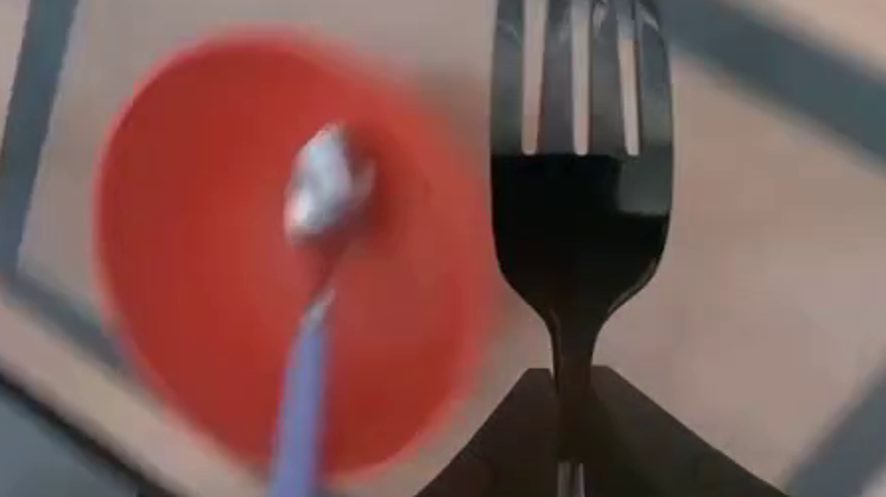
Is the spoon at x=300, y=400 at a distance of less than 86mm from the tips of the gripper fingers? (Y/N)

N

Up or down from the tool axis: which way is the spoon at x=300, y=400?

Down.

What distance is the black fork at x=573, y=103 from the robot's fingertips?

About 47mm.

